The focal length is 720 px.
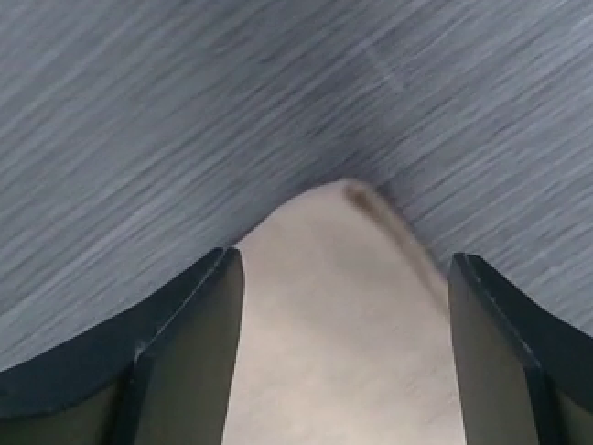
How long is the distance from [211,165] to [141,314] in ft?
0.273

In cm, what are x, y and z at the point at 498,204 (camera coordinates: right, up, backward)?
(5.1, 0.5, -17.6)

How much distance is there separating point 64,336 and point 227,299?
0.095 m

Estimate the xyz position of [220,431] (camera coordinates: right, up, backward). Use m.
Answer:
(-0.013, -0.038, -0.133)

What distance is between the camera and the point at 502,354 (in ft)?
0.312

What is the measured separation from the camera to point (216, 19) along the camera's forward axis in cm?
17.4

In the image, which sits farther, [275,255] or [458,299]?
[275,255]

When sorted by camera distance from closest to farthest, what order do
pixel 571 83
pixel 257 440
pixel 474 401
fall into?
pixel 474 401, pixel 571 83, pixel 257 440

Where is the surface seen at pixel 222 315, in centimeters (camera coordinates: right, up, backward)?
(-1.3, -1.6, -12.9)

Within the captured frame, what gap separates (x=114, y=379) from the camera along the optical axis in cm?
8.3

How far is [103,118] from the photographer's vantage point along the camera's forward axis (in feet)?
0.616

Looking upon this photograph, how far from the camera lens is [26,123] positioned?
0.631 feet

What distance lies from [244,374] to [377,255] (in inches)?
2.05

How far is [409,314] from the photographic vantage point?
0.189m

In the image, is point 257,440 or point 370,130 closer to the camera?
point 370,130

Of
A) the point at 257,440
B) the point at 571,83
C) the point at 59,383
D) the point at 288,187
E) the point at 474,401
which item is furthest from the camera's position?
the point at 257,440

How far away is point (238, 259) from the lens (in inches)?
5.81

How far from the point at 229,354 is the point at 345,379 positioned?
6.8 cm

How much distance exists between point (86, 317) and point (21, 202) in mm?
37

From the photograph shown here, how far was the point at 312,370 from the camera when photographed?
0.200 meters

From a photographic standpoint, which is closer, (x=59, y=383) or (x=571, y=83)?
(x=59, y=383)

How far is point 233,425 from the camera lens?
0.689 feet
